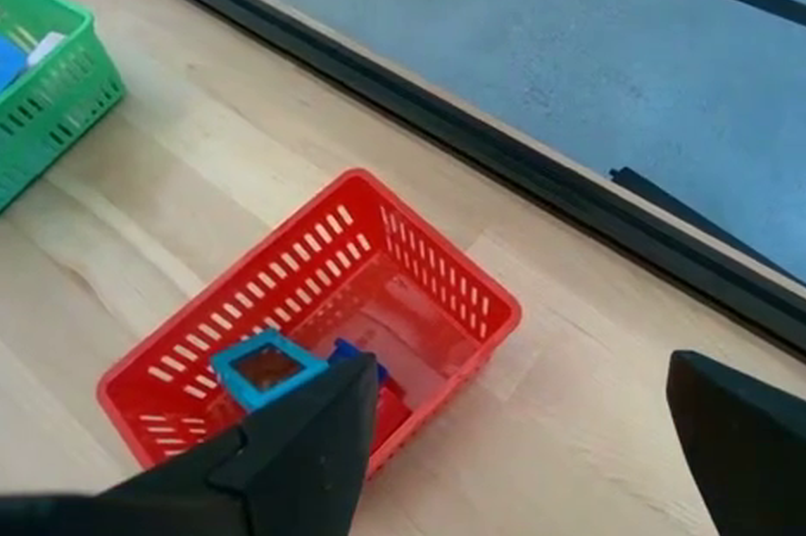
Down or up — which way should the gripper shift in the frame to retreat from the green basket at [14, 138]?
down
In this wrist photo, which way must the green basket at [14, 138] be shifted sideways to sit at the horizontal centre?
right
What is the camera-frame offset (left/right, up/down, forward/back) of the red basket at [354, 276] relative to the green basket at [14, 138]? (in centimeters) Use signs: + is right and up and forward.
(21.0, -8.3, -2.7)
